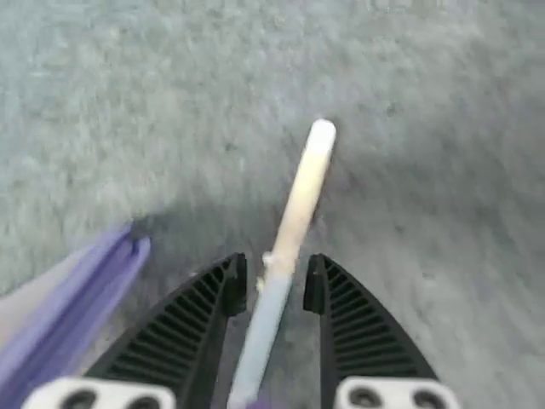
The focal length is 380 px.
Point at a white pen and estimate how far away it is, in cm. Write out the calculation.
Location: (297, 205)
Edge pixels: (262, 259), (295, 269)
Apparent span = √((295 − 262)² + (269 − 259)²) = 34 px
Actual span ≈ 1.7 cm
Depth = focal length × actual span ÷ apparent span = 380 × 1.7 ÷ 34 = 19.0 cm
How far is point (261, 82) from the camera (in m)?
0.190
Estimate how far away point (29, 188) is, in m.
0.217
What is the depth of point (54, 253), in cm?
21.2
